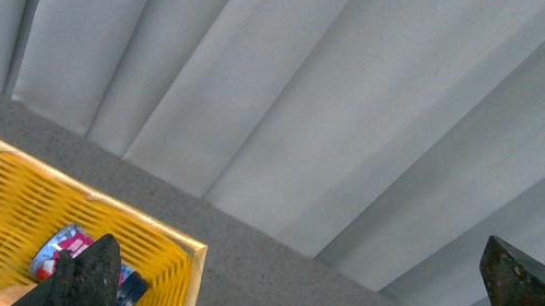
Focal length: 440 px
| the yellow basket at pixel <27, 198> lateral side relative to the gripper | left |
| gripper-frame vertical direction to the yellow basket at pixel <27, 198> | down |
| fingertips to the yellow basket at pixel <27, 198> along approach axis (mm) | 206 |
